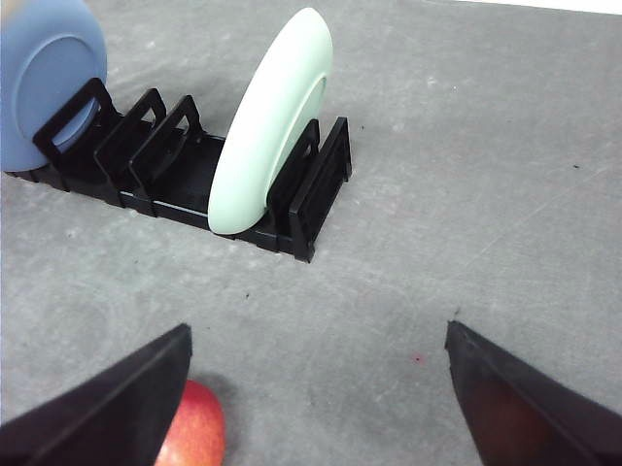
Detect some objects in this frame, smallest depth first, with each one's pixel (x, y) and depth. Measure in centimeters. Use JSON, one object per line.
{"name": "red apple", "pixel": [195, 436], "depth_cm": 28.1}
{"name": "light green plate", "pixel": [286, 91], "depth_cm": 29.6}
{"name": "black dish rack", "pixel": [152, 161], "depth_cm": 48.4}

